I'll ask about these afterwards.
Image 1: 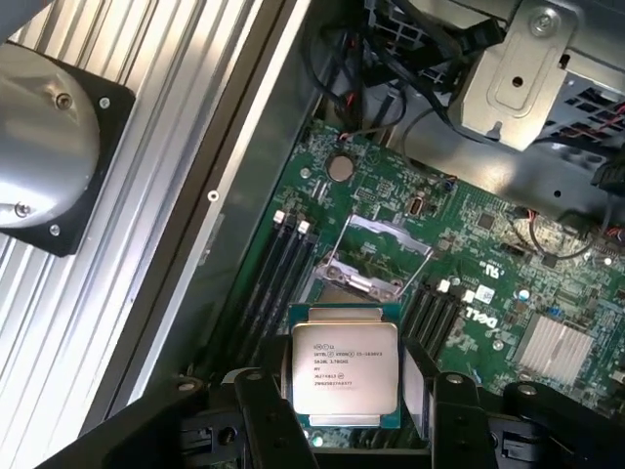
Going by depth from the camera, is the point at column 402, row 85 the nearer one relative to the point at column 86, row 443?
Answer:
no
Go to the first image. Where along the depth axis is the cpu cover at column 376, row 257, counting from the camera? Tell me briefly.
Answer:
Estimated at 30.5 cm.
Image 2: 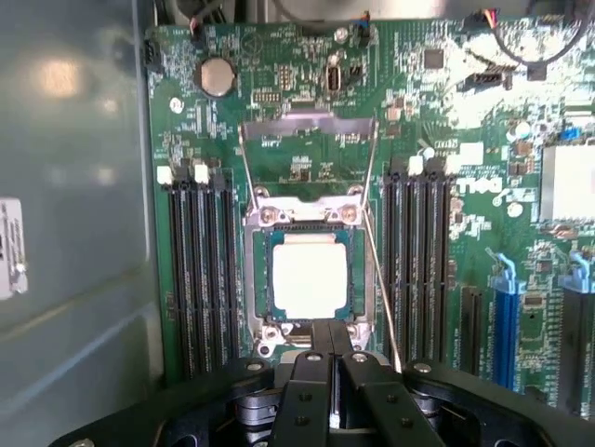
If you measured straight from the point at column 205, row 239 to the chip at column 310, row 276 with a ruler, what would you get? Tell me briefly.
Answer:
Around 6.5 cm, point to point.
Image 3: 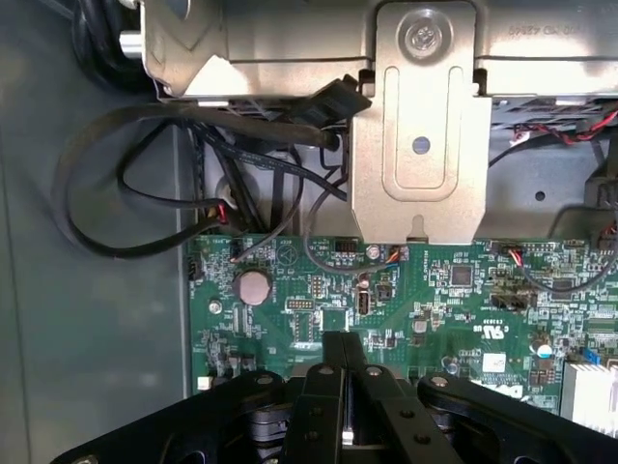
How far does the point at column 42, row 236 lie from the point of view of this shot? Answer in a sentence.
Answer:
I'd say 11.6 cm.
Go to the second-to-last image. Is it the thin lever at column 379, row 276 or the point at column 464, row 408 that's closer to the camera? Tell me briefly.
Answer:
Closer: the point at column 464, row 408
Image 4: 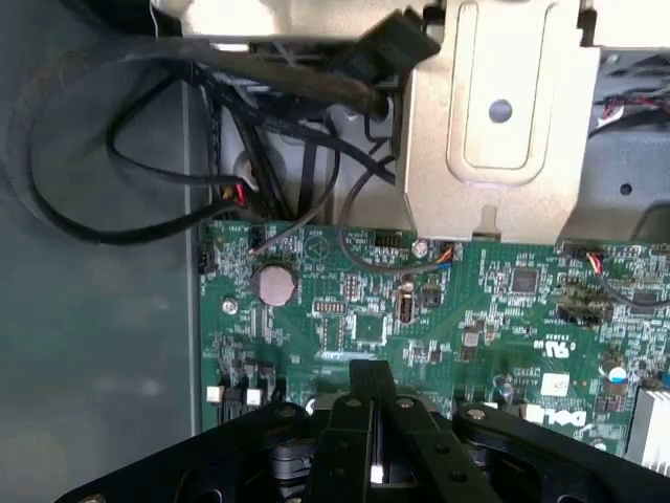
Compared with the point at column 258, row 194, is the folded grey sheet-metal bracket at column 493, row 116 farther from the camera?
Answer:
no
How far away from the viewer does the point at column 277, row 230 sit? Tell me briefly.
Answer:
Maybe 20.4 cm.
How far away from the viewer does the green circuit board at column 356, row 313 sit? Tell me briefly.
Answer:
Maybe 20.9 cm.
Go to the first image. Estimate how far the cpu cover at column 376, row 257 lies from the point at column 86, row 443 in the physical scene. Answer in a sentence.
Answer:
I get 25.0 cm.
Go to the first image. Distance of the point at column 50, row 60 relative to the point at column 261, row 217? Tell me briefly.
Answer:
Best guess: 23.7 cm.
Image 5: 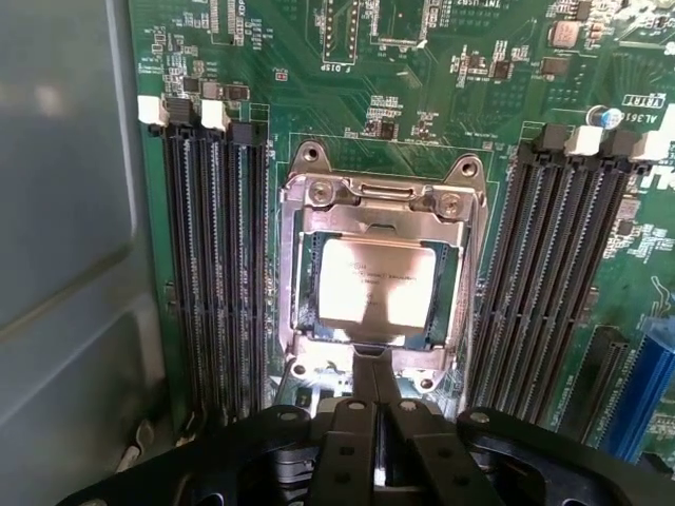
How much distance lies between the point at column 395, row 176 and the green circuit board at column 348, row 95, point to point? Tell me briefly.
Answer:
About 3.2 cm, straight-line.
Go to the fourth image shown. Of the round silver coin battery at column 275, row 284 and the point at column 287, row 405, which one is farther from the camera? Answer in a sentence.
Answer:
The round silver coin battery at column 275, row 284 is the more distant one.
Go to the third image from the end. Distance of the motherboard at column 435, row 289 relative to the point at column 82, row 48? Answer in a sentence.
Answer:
It comes to 20.2 cm.
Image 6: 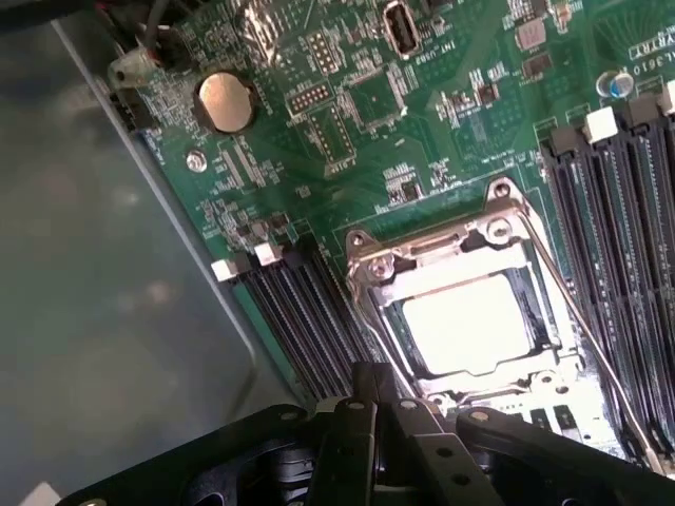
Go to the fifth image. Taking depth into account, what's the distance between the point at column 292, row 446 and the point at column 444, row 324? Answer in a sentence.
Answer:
My estimate is 8.9 cm.
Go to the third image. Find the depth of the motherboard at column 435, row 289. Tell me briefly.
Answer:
Looks like 22.2 cm.
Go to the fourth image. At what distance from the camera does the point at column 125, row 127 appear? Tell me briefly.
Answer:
Roughly 14.2 cm.
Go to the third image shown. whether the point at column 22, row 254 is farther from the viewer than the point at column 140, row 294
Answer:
no
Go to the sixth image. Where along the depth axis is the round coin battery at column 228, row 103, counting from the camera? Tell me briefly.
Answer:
Close to 14.5 cm.
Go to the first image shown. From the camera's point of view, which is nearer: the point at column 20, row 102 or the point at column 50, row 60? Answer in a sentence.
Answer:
I'd say the point at column 20, row 102.
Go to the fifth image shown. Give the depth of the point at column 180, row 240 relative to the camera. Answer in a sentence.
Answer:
It's about 16.1 cm away.
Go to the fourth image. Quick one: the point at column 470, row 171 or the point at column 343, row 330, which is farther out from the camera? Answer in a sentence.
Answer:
The point at column 343, row 330 is further away.
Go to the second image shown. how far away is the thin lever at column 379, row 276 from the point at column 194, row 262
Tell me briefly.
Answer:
Estimated: 10.9 cm.
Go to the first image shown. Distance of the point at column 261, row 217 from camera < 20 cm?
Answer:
no
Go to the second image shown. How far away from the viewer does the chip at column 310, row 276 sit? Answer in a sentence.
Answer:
It's roughly 21.0 cm from the lens.
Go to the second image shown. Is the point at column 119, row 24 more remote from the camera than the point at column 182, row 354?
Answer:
no
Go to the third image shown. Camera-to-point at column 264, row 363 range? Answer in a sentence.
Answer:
It's about 23.5 cm away.
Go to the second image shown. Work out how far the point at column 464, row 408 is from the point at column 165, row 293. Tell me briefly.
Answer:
About 17.7 cm, straight-line.
